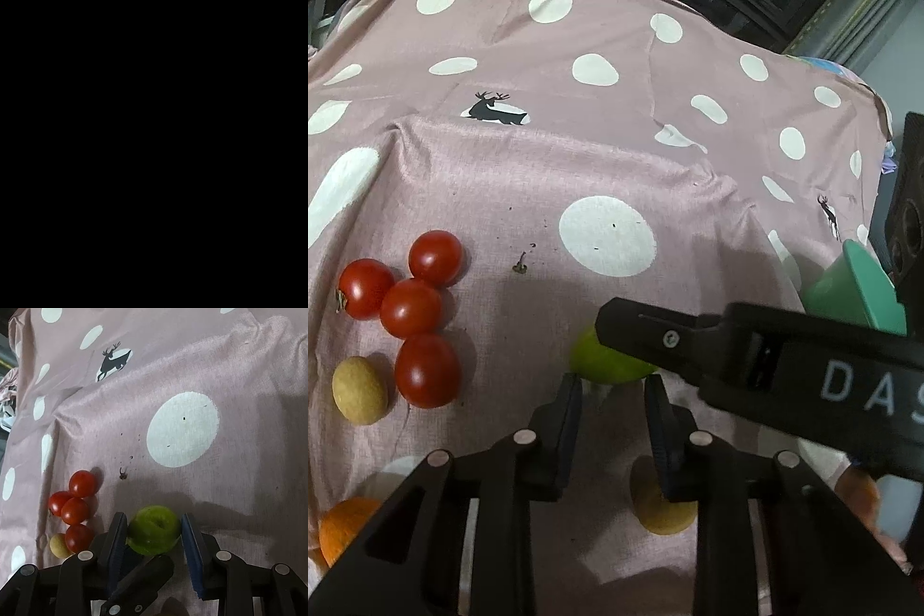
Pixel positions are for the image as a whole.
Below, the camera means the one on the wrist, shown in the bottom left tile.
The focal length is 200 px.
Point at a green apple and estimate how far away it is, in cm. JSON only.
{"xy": [154, 530], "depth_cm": 10.3}
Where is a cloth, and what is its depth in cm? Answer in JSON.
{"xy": [253, 390], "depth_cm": 13.2}
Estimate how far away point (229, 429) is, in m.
0.138
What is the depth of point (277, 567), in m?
0.063
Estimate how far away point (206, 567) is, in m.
0.071
